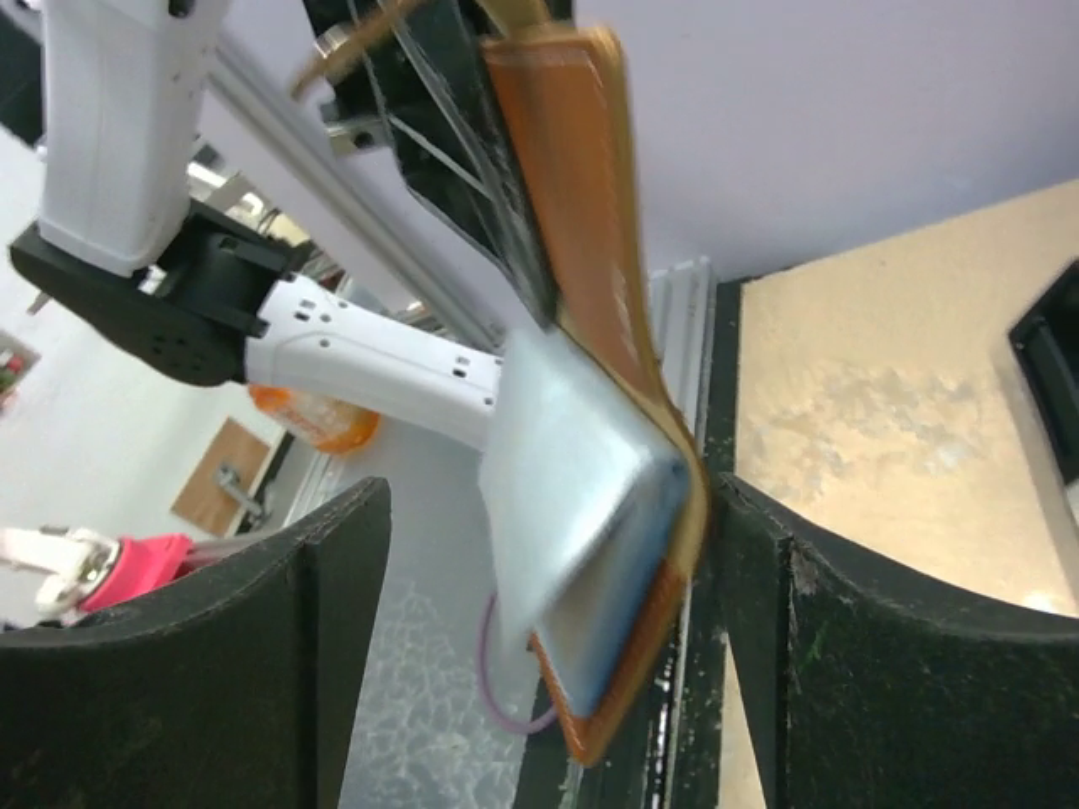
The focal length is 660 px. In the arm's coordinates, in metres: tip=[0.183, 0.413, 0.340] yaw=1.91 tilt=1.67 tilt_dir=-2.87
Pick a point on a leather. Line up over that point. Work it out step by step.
Leather: at (557, 75)
Where the gripper would land: (553, 490)
Offset right in the image ≈ 0.047 m
Offset up in the image ≈ 0.021 m
Image right, in the arm's axes = (cos(yaw), sin(yaw)) = (cos(1.91), sin(1.91)) = (-0.333, 0.943)
Image up, in the arm's axes = (-sin(yaw), cos(yaw)) = (-0.943, -0.333)
Move = offset right * image right + offset up * image up = 0.047 * (-0.333, 0.943) + 0.021 * (-0.943, -0.333) = (-0.035, 0.037) m
New position = tip + move = (0.183, 0.413) + (-0.035, 0.037) = (0.148, 0.450) m
Distance to move = sqrt((-0.035)^2 + 0.037^2) = 0.051 m
Lined up before moving (within 0.02 m)? 0.051 >= 0.02, so no
